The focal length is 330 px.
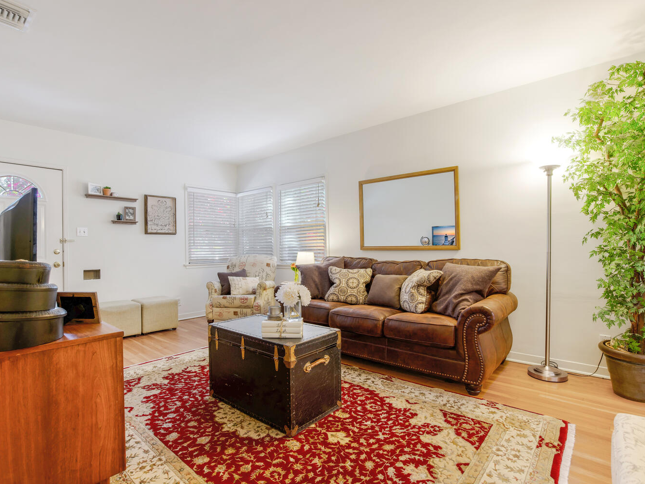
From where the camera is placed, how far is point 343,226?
4.66 metres

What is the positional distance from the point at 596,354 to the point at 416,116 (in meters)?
2.97

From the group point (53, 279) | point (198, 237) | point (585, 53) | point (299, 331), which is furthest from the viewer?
point (198, 237)

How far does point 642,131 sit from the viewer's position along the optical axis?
2368 millimetres

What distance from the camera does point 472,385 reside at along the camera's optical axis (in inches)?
101

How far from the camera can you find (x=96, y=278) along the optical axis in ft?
14.8

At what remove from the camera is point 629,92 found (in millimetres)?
2787

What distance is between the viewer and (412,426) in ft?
6.94

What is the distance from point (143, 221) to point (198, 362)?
107 inches

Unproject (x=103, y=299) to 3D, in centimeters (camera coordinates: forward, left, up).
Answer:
(458, 303, -80)

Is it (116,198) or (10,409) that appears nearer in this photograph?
(10,409)

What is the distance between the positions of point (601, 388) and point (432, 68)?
2980 mm

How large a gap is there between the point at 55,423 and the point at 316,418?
55.4 inches

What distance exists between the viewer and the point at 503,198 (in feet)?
11.1

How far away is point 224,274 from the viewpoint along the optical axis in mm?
4830

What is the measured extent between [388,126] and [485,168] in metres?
1.32

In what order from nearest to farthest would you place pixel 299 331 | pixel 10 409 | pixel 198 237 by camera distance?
pixel 10 409 < pixel 299 331 < pixel 198 237

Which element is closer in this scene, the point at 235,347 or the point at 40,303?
the point at 40,303

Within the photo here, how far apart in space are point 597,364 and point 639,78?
2.35m

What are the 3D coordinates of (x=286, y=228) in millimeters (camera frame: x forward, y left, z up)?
(5454, 591, 219)

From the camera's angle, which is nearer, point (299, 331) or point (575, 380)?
point (299, 331)

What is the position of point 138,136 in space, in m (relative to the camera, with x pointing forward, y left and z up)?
(4.58, 2.55, 1.46)

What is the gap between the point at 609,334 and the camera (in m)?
2.90
